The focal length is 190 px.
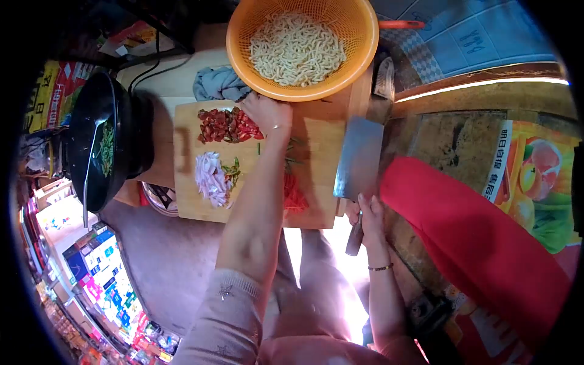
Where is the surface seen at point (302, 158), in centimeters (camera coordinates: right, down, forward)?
(0.0, -7.4, 43.2)

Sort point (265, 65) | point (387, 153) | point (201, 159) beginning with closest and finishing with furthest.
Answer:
1. point (265, 65)
2. point (201, 159)
3. point (387, 153)

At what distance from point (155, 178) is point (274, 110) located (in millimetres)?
436

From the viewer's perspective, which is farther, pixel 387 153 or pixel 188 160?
pixel 387 153

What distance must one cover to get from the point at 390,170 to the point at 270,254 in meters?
0.312

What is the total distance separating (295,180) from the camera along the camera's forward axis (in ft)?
1.433

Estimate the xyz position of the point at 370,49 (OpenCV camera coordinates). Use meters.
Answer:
(0.117, -0.240, 0.237)

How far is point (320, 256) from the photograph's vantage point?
0.629m

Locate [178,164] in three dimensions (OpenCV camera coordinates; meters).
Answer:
(-0.333, -0.069, 0.419)

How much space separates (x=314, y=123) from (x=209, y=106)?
262 millimetres

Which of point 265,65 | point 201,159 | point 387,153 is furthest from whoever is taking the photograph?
point 387,153

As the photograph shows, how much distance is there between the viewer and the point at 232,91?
365 mm

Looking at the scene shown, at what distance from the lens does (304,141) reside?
0.423m

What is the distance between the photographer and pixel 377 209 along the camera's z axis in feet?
1.226

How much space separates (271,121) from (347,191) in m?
0.210

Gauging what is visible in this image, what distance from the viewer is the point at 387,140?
68.9 cm

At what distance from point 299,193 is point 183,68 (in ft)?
1.652

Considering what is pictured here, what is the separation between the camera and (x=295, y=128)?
41.8 centimetres

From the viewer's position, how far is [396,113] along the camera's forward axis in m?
0.646

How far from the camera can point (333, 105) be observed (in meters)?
0.409

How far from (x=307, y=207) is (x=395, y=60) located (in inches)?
22.10

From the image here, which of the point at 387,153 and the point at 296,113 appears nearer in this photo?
the point at 296,113
